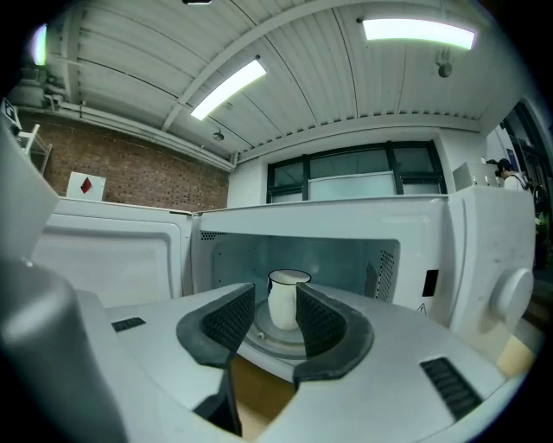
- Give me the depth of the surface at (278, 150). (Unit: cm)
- ~267.5 cm
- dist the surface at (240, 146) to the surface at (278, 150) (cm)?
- ~96.8 cm
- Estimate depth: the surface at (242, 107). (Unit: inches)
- ~68.5 in
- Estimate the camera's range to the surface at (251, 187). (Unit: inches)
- ~121.0 in
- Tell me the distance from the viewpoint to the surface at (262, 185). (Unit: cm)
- ~295.8 cm
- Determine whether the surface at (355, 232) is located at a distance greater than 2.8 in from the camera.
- yes
